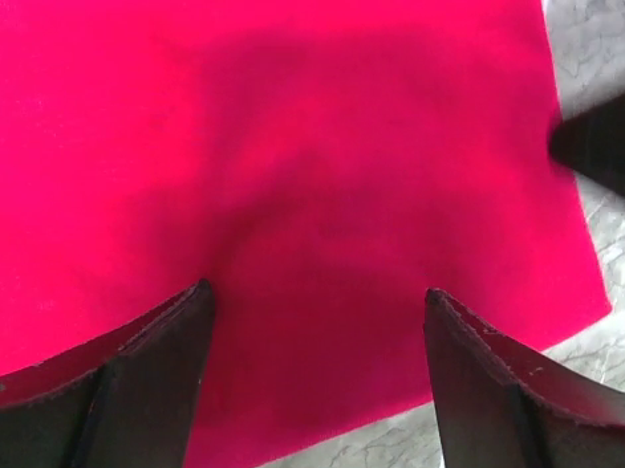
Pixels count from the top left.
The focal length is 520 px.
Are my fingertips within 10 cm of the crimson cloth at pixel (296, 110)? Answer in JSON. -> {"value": true}
